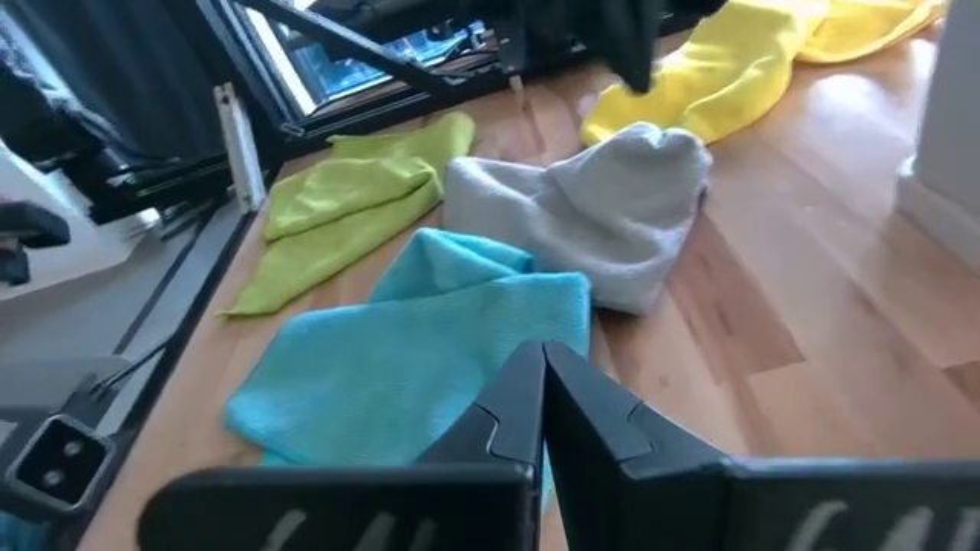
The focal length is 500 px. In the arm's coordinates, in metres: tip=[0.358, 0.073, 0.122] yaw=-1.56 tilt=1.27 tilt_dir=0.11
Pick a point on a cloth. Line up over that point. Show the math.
Cloth: pixel (597, 211)
Spot straight below the gripper: below the image
Gap right in the image ≈ 0.027 m
Gap up in the image ≈ 0.202 m
Image right, in the arm's axes = (cos(yaw), sin(yaw)) = (cos(-1.56), sin(-1.56)) = (0.011, -1.000)
Image up, in the arm's axes = (-sin(yaw), cos(yaw)) = (1.000, 0.011)
Move = gap right * image right + gap up * image up = 0.027 * (0.011, -1.000) + 0.202 * (1.000, 0.011) = (0.202, -0.025) m
Target = tip + move = (0.358, 0.073) + (0.202, -0.025) = (0.560, 0.048) m
Length of the move = sqrt(0.202^2 + (-0.025)^2) = 0.204 m
Lined up already (within 0.02 m)? 0.204 >= 0.02, so no
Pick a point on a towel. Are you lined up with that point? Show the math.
Towel: pixel (372, 372)
Spot straight below the gripper: below the image
Gap right in the image ≈ -0.123 m
Gap up in the image ≈ 0.119 m
Image right, in the arm's axes = (cos(yaw), sin(yaw)) = (cos(-1.56), sin(-1.56)) = (0.011, -1.000)
Image up, in the arm's axes = (-sin(yaw), cos(yaw)) = (1.000, 0.011)
Move = gap right * image right + gap up * image up = -0.123 * (0.011, -1.000) + 0.119 * (1.000, 0.011) = (0.118, 0.124) m
Target = tip + move = (0.358, 0.073) + (0.118, 0.124) = (0.476, 0.197) m
Length of the move = sqrt(0.118^2 + 0.124^2) = 0.171 m
Lined up (within 0.02 m)? 0.171 >= 0.02, so no
